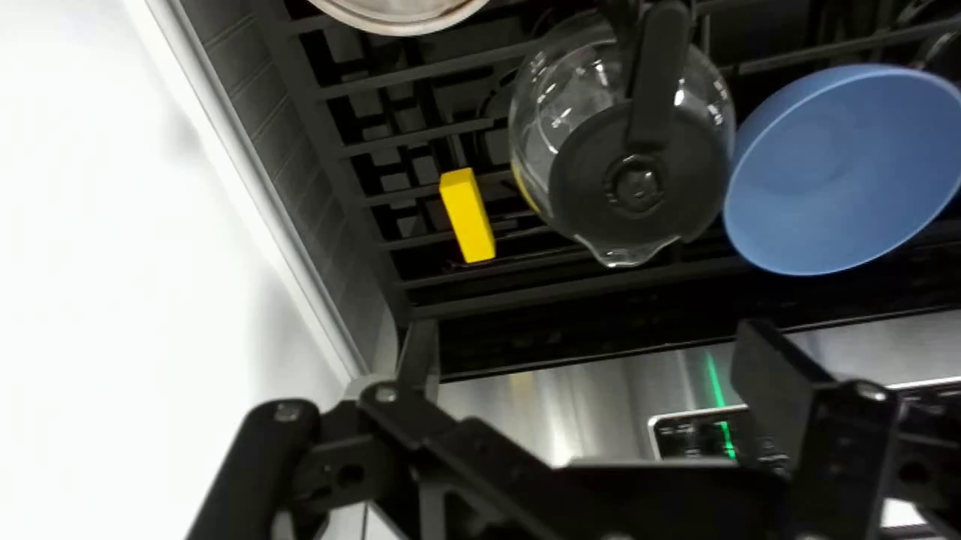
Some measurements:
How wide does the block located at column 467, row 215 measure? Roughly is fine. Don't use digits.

three centimetres

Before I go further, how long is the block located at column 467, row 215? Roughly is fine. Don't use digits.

nine centimetres

